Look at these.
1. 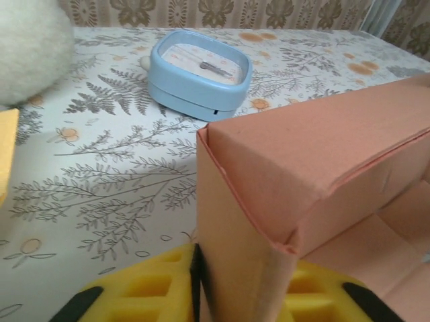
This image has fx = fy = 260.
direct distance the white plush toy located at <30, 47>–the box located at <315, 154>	0.197 metres.
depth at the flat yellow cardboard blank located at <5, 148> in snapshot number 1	0.129 metres.
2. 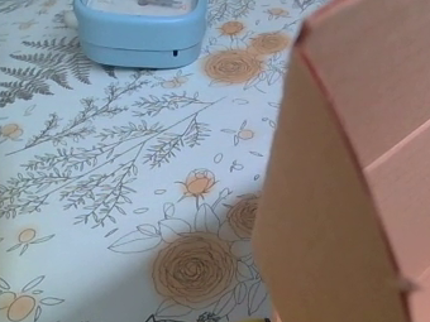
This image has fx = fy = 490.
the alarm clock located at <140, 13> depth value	0.356 metres.
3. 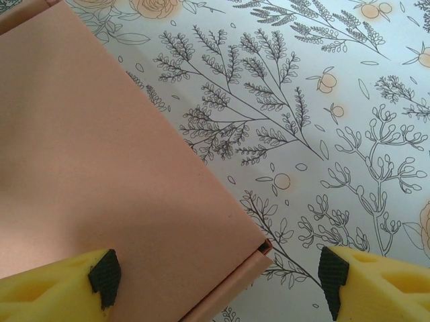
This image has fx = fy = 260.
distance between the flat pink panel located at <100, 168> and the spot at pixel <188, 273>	0.053 metres.
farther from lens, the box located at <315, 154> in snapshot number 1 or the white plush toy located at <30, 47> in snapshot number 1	The white plush toy.
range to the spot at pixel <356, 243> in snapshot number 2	0.047 metres.
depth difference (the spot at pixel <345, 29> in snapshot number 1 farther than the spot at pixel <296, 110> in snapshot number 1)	0.549 metres.
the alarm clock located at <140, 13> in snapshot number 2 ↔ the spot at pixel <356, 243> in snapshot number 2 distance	0.335 metres.
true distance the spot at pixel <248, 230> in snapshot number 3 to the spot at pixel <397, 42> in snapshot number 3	0.160 metres.
